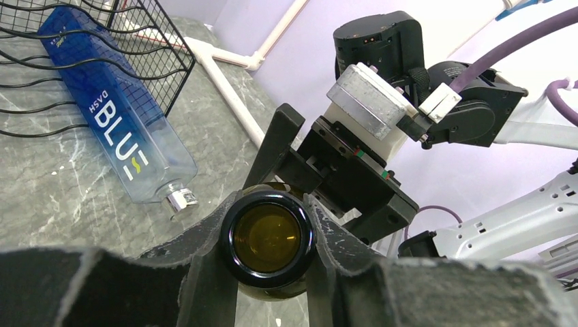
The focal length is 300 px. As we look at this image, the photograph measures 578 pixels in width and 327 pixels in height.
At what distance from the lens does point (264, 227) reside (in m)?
0.10

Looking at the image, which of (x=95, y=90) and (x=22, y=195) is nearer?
(x=22, y=195)

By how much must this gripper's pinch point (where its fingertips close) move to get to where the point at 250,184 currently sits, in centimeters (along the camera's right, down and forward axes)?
(-2.5, -0.1, 9.2)

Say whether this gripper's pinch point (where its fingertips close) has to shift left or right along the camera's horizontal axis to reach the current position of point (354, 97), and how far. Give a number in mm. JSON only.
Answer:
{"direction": "right", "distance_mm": 43}

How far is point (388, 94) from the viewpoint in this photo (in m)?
0.16

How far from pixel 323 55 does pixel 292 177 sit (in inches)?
21.50

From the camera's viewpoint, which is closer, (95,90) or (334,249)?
(334,249)

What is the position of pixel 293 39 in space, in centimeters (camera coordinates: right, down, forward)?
(1.3, -32.2, 74.9)

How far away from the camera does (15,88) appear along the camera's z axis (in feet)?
1.10

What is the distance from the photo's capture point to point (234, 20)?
0.81 m

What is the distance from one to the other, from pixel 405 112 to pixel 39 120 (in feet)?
1.27

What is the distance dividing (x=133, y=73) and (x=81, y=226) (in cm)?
19.9

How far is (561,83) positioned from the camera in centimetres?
26.8

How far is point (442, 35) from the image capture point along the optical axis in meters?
0.40

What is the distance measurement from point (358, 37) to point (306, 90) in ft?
1.78

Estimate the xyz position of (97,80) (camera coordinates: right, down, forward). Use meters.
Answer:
(-0.216, -0.096, 0.331)

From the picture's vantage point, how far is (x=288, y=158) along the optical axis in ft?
0.83

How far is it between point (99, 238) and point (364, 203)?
10.36 inches

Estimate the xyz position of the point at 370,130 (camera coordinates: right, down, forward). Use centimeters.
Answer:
(4.6, -2.0, 16.6)

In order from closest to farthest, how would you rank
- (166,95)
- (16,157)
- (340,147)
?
(340,147)
(16,157)
(166,95)

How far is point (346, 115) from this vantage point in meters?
0.22

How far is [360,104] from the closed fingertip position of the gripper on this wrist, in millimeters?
71

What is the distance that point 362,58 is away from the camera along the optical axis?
0.24 meters

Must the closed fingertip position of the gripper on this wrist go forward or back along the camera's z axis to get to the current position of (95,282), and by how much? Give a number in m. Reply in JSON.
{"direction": "back", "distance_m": 0.117}

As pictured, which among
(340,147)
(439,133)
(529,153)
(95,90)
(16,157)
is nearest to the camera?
(340,147)

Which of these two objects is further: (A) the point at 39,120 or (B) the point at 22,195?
(A) the point at 39,120

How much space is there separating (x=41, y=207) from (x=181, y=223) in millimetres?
140
